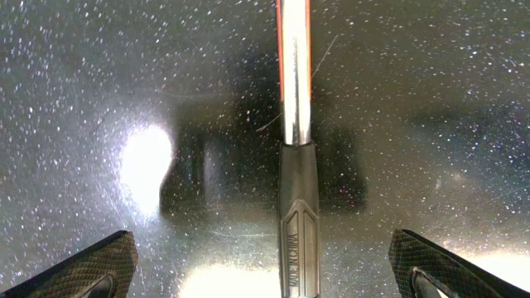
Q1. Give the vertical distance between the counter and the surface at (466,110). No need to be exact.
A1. 0 cm

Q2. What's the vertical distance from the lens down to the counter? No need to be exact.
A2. 10 cm

